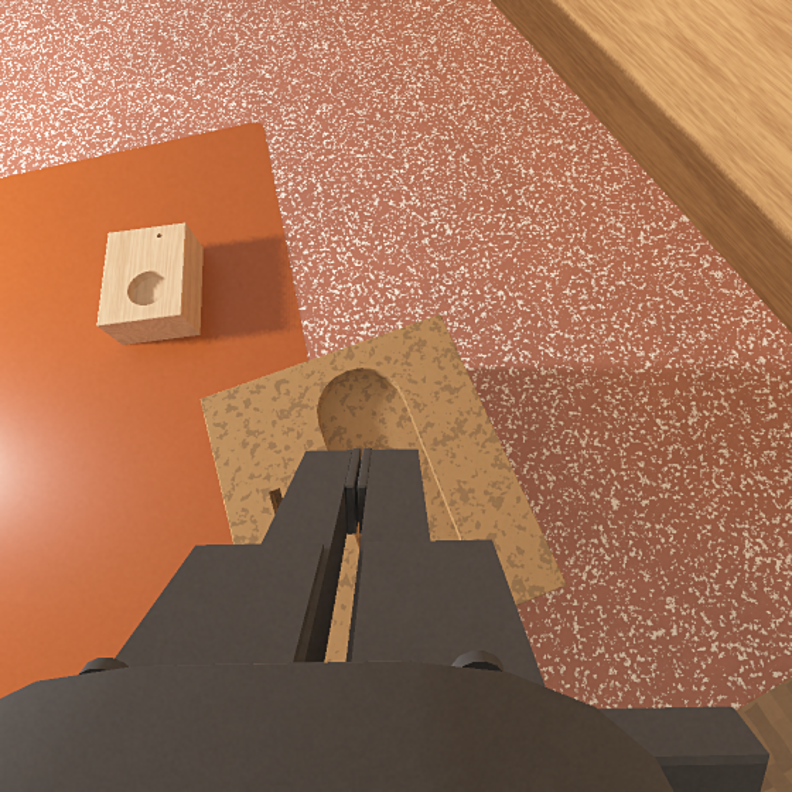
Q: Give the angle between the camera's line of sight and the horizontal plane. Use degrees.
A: About 69°.
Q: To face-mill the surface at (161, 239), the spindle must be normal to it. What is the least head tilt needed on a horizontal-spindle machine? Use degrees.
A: About 89°.
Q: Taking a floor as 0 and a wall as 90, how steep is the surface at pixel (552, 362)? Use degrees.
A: About 0°.
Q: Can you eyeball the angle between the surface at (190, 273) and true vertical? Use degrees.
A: About 1°.
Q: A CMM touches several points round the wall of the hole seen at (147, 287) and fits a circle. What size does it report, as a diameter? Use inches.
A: About 1.2 inches.
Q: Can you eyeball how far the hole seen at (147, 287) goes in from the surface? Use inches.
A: About 0.3 inches.
